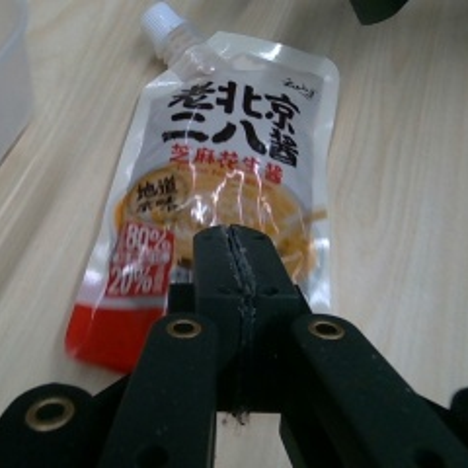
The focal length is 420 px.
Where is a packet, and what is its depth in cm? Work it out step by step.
Location: (227, 147)
Edge pixels: (113, 181), (326, 232)
Span in the image = √((326 - 113)² + (232 - 181)²) = 219 px
Real span ≈ 9.2 cm
Depth = focal length × real span / span in the image = 420 × 9.2 / 219 = 17.6 cm
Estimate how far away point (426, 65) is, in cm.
23.7
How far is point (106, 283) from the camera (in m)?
0.15
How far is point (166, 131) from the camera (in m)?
0.17
